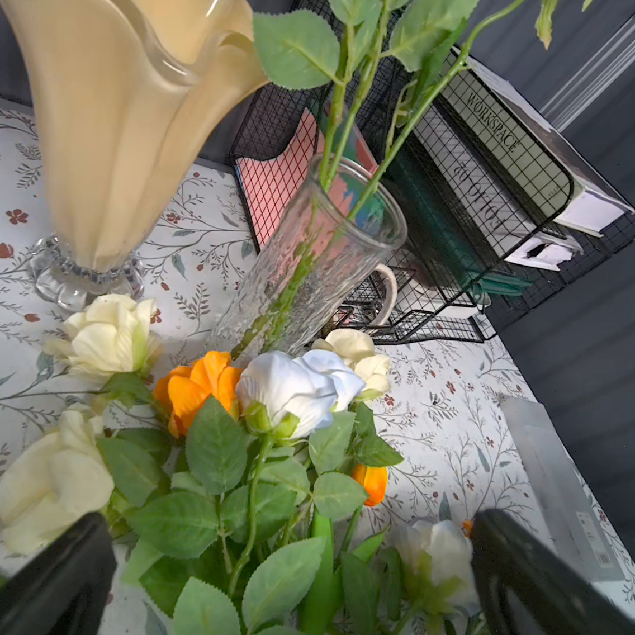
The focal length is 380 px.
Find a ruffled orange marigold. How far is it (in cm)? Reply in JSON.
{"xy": [201, 380], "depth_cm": 27.1}
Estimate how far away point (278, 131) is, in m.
0.536
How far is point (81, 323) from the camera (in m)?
0.255
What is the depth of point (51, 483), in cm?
20.0
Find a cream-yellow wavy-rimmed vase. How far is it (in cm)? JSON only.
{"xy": [141, 63], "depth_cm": 16.0}
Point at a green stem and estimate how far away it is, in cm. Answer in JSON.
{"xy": [268, 440], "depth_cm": 26.6}
